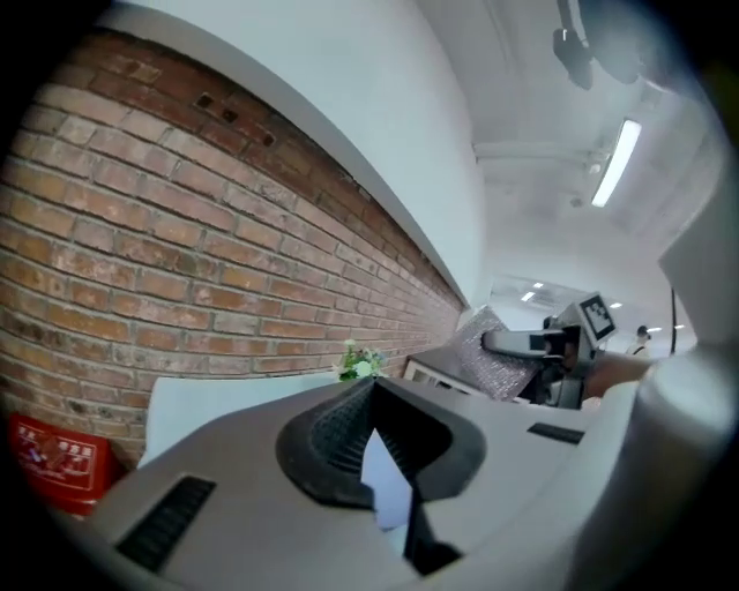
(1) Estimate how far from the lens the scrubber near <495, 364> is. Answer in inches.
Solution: 7.1 inches.
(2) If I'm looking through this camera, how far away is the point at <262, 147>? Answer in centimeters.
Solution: 30.9 centimeters.
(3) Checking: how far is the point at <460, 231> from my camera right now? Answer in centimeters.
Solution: 118.4 centimeters.
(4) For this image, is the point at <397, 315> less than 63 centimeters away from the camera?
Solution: No.
